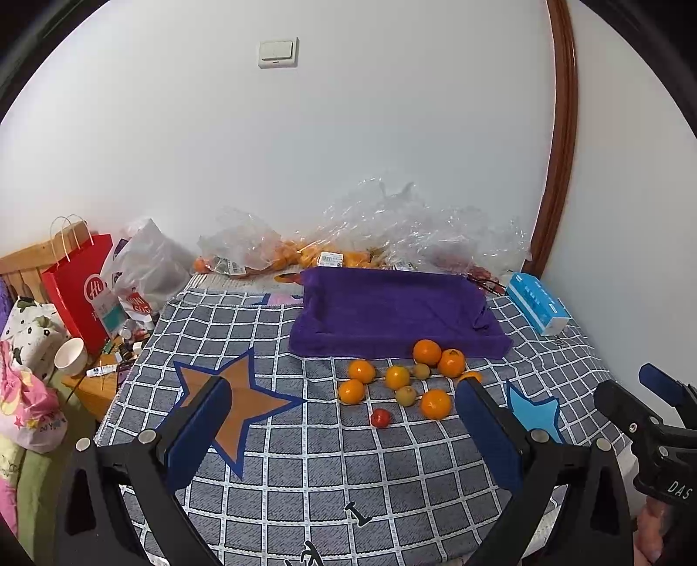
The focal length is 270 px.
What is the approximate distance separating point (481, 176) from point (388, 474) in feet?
2.297

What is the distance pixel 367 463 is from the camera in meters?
0.252

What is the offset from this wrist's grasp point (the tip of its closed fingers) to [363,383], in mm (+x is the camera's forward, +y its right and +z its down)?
(219, 26, 75)

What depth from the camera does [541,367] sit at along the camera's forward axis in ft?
1.236

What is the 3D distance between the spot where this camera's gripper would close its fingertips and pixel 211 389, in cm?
6.4

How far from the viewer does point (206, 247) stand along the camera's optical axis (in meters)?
0.413

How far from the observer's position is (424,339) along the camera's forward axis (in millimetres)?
385

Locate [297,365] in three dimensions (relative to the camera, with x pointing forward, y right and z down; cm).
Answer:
(36.3, -6.5, 8.8)

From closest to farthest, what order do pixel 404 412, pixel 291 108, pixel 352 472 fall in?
pixel 352 472 → pixel 404 412 → pixel 291 108

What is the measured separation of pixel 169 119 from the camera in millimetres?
438

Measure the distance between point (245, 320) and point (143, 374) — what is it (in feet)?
0.656

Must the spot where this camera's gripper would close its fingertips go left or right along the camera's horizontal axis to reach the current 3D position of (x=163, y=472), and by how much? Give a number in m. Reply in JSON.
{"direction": "left", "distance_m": 0.050}

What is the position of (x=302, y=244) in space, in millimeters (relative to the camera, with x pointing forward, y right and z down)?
(607, -97, -135)

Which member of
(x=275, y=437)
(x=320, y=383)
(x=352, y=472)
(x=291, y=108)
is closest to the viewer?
(x=352, y=472)

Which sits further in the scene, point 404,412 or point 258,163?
point 258,163

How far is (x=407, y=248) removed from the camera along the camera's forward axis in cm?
56.7

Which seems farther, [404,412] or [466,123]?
[466,123]

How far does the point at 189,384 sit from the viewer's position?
0.309m

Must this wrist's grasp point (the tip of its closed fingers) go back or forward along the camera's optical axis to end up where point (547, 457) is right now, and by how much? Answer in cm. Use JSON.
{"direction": "back", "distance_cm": 7.9}

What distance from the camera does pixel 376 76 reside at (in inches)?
17.54

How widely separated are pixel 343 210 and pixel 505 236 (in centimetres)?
43.0

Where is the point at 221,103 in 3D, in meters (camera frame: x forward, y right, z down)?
(0.445, -0.285, -0.461)

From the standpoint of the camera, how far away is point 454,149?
1.806 ft

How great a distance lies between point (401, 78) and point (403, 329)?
0.566 meters

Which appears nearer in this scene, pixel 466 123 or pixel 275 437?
pixel 275 437

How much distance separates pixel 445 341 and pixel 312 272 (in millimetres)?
282

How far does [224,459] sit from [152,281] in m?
0.481
